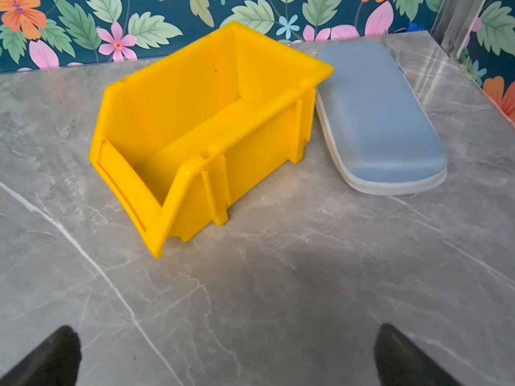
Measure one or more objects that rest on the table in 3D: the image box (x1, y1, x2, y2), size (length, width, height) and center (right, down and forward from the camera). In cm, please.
yellow plastic bin: [90, 23, 334, 258]; [17.3, 11.9, 7.6]; [-4.4, -4.9, 24.6] cm

